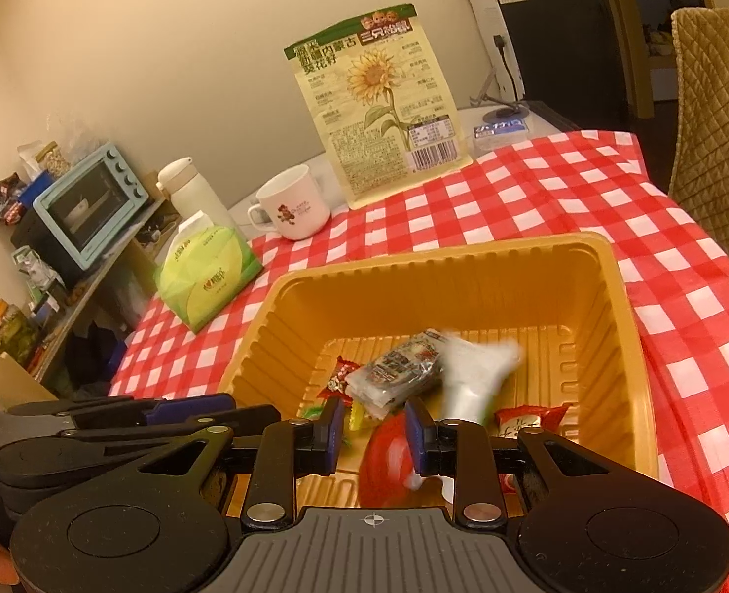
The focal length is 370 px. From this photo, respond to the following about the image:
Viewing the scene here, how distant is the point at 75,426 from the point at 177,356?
0.341 meters

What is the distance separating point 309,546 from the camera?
0.156ft

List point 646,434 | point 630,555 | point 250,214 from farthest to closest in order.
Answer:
point 250,214, point 646,434, point 630,555

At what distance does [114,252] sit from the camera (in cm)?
95.2

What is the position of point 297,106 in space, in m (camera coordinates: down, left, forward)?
(-0.613, 0.219, 1.070)

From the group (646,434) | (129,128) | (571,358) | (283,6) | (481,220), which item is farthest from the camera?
(129,128)

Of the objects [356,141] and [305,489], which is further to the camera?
[356,141]

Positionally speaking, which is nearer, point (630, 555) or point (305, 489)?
point (630, 555)

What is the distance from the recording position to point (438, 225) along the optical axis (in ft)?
1.330

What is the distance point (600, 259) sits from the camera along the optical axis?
19.9 centimetres

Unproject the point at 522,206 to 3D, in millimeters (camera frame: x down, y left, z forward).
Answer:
(-100, -171, 368)

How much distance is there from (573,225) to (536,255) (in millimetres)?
122

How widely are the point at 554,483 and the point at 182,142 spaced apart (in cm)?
139.8

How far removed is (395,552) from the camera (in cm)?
4.6

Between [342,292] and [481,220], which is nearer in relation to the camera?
[342,292]

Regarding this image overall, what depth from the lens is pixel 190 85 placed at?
3.236ft

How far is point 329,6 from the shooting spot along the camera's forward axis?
842mm

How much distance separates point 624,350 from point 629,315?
24mm

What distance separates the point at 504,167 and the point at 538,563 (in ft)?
1.547

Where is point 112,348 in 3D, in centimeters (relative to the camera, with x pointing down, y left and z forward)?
(16.3, 85.4, 102.7)

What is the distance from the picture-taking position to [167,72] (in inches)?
37.07

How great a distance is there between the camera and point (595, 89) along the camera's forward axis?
2.183 ft

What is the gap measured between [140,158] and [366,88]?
3.676 ft
